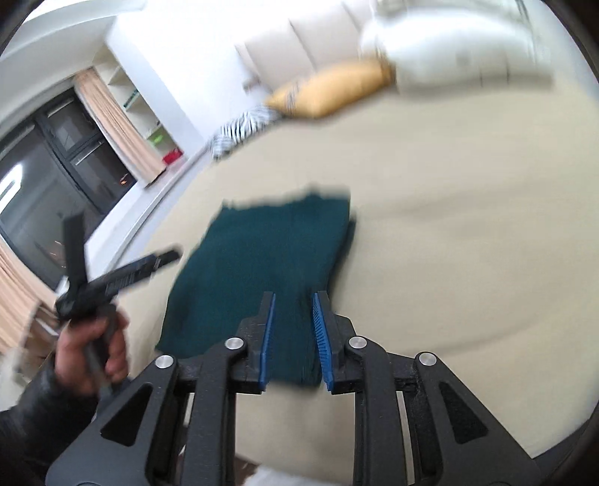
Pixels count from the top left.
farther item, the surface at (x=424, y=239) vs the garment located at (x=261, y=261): The garment located at (x=261, y=261)
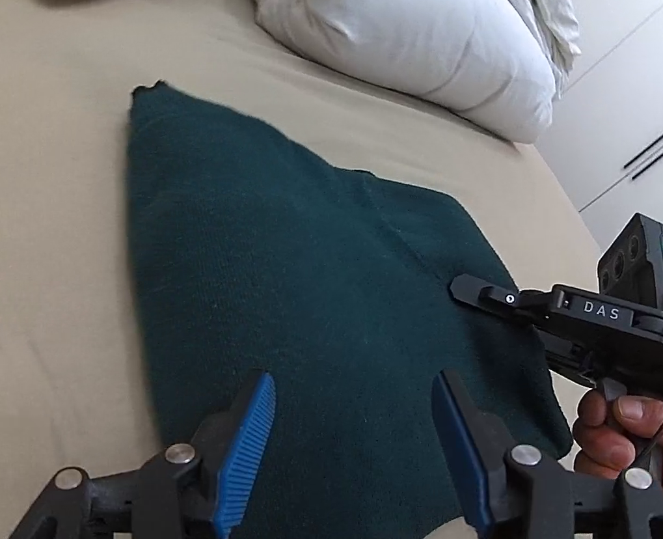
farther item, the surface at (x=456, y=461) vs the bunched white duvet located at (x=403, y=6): The bunched white duvet located at (x=403, y=6)
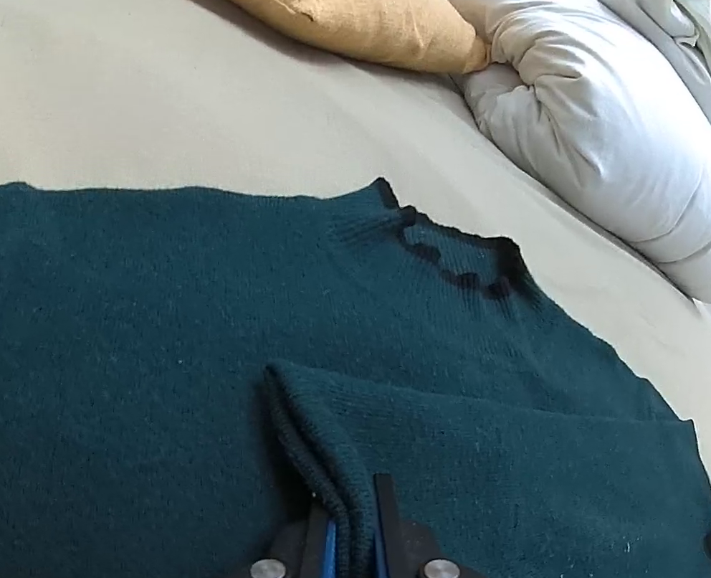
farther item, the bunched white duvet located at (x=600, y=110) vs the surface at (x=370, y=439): The bunched white duvet located at (x=600, y=110)
